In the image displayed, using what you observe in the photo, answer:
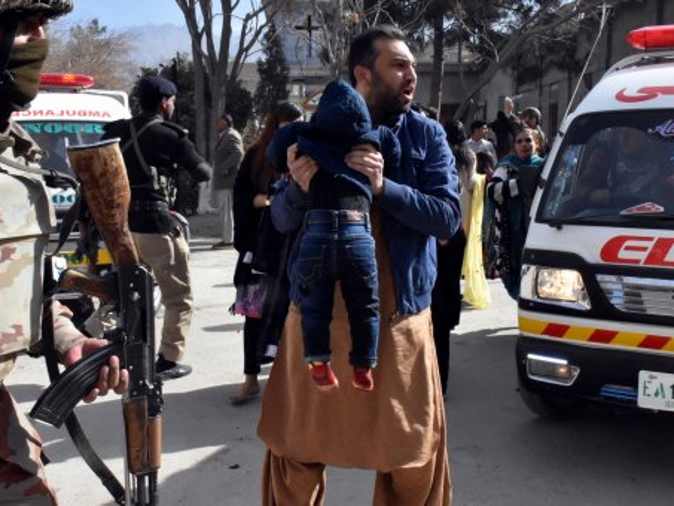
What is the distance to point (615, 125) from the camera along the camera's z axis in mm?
4527

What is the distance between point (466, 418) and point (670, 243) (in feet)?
5.43

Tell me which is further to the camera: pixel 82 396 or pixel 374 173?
pixel 374 173

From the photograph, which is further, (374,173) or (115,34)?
(115,34)

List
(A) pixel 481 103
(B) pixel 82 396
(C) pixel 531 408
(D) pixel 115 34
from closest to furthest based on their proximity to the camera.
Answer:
(B) pixel 82 396 < (C) pixel 531 408 < (A) pixel 481 103 < (D) pixel 115 34

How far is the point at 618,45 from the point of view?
23714mm

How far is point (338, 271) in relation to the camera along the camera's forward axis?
2.44 m

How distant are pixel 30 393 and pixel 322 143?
360 centimetres

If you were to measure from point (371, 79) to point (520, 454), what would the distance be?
2501mm

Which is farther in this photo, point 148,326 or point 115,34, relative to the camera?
point 115,34

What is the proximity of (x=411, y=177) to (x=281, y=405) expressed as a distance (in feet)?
2.77

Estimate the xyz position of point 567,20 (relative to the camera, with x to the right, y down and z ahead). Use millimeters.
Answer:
(5012, -5065, 18818)

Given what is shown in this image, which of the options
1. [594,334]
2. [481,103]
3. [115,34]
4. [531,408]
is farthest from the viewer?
[115,34]

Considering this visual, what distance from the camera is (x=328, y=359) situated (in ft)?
8.22

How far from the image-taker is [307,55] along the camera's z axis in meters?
29.0

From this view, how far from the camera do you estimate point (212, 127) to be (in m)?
15.9

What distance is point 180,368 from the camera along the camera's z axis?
578 cm

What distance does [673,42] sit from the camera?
188 inches

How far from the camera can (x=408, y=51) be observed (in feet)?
8.81

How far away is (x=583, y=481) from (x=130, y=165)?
128 inches

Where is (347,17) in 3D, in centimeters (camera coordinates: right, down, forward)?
(17, -379, 1379)

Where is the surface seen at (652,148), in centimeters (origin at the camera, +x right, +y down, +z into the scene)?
(161, -54, 443)

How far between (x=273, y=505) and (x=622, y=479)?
2045 mm
